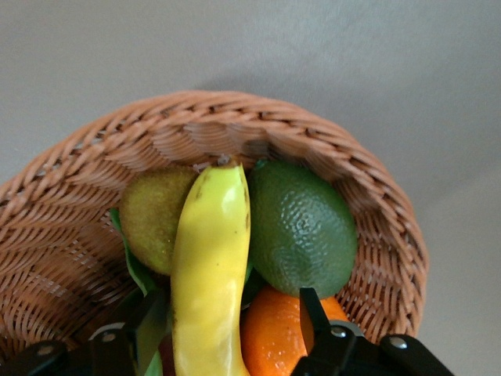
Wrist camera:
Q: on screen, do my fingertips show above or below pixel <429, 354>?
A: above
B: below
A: A
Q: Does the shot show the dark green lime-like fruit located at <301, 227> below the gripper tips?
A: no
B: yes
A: A
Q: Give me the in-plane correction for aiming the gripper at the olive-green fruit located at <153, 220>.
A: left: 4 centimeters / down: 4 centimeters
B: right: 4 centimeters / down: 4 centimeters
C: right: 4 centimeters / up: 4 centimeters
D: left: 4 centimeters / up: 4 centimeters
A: D
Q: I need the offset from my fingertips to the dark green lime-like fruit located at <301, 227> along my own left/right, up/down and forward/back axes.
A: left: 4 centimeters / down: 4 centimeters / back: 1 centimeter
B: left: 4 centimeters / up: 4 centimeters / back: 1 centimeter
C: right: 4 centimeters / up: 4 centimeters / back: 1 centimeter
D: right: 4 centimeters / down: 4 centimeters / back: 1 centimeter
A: C
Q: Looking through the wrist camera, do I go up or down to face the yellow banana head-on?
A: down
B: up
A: B
